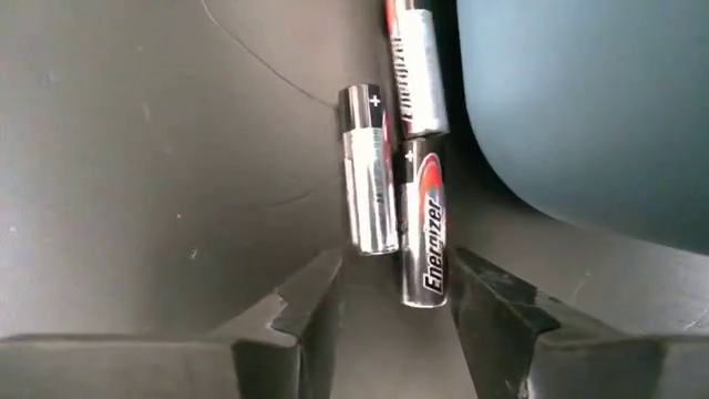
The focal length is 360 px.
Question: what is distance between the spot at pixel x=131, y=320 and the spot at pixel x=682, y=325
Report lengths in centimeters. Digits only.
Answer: 19

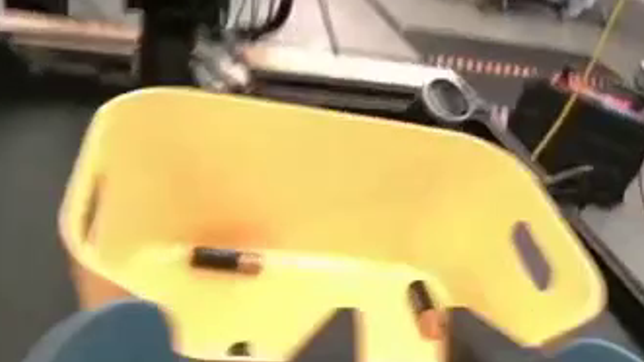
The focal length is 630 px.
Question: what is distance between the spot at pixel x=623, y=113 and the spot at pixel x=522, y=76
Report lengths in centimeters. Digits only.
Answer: 117

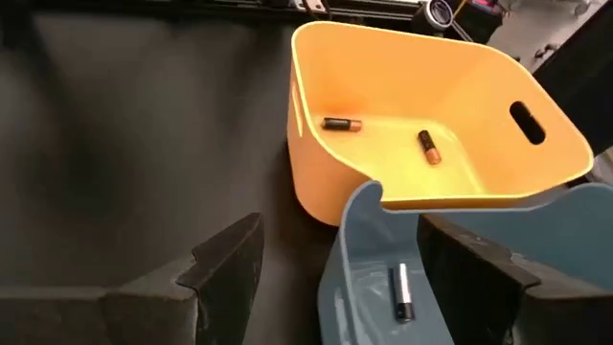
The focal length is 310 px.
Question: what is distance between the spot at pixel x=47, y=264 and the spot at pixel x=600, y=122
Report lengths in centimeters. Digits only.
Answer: 166

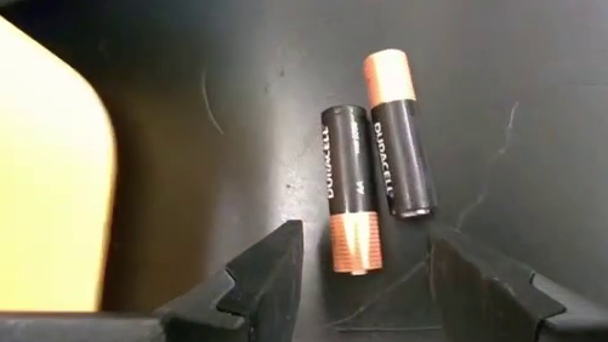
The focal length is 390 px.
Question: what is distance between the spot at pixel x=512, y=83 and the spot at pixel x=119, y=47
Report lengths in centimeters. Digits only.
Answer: 15

